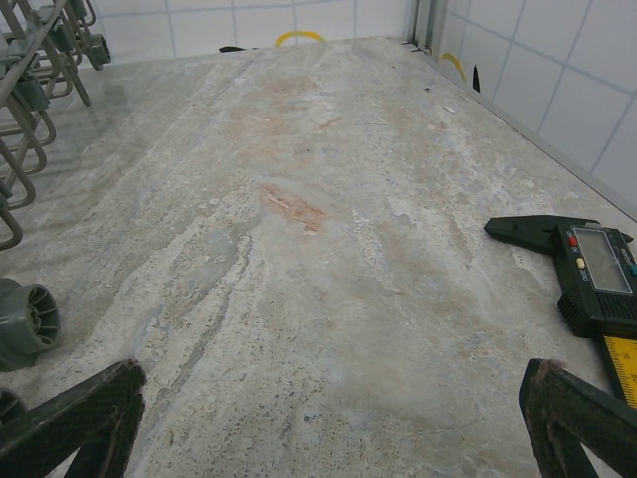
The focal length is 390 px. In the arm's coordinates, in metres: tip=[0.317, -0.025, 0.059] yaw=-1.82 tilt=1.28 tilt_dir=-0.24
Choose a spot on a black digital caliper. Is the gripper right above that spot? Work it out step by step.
Black digital caliper: pixel (597, 264)
Where the gripper would land: (333, 457)
Offset right in the picture ≈ 0.120 m
Offset up in the picture ≈ 0.075 m
Picture right, in the arm's axes = (cos(yaw), sin(yaw)) = (cos(-1.82), sin(-1.82)) = (-0.247, -0.969)
Picture up, in the arm's axes = (-sin(yaw), cos(yaw)) = (0.969, -0.247)
Move = offset right · picture right + offset up · picture up = 0.120 · (-0.247, -0.969) + 0.075 · (0.969, -0.247) = (0.043, -0.135) m
New position = tip + move = (0.317, -0.025) + (0.043, -0.135) = (0.360, -0.160) m
Length of the move = √(0.043² + (-0.135)²) = 0.142 m
Lined up (within 0.02 m)? 0.142 ≥ 0.02, so no
